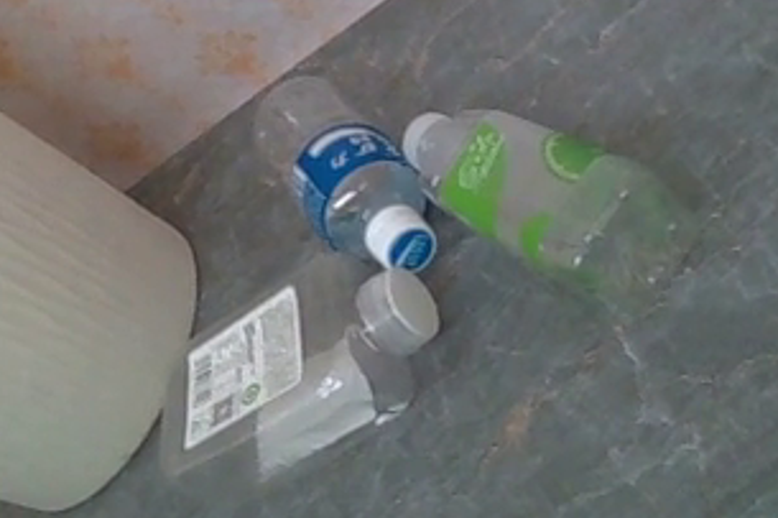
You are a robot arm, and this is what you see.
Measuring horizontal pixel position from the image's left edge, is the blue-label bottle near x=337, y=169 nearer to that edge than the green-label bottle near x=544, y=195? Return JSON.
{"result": "yes"}
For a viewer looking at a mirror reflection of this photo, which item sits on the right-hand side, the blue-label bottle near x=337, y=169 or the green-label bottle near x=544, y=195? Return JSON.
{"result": "the blue-label bottle"}
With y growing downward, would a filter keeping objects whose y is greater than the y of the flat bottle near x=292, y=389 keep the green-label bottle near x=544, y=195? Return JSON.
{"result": "no"}
